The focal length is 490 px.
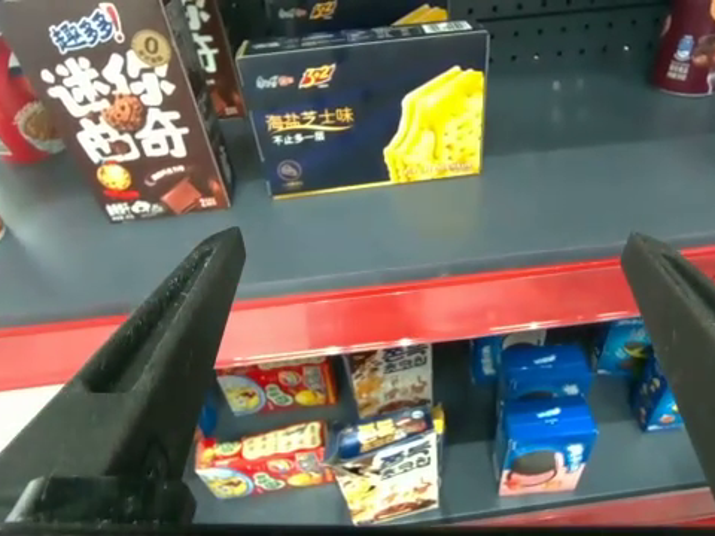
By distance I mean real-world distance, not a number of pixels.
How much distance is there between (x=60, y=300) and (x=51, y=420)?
271 millimetres

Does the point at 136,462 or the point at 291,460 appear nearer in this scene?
the point at 136,462

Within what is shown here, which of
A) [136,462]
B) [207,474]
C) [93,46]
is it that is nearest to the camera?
[136,462]

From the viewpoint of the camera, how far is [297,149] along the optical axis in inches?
13.41

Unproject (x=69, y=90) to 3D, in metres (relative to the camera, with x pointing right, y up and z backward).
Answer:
(-0.166, 0.103, -0.299)

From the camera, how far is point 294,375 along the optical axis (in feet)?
2.100

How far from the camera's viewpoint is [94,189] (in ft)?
1.120

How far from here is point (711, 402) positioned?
0.084 m

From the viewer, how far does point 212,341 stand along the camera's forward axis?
108mm

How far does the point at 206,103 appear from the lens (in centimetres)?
32.7

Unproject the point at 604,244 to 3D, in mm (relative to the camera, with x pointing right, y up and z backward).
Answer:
(156, 15, -302)

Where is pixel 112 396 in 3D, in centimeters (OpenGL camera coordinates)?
(-3.7, -2.0, -7.8)

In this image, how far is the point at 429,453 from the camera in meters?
0.501

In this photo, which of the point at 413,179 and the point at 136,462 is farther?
the point at 413,179

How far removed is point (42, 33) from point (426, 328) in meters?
0.267

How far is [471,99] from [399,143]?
5.7 centimetres

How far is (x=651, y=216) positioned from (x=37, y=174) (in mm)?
469

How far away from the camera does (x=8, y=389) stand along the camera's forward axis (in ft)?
1.003

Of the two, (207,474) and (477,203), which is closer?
(477,203)

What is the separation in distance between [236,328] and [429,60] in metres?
0.206

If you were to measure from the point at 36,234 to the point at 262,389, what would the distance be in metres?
0.356

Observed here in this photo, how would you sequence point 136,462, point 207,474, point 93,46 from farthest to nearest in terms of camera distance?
point 207,474
point 93,46
point 136,462

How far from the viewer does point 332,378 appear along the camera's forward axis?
668mm
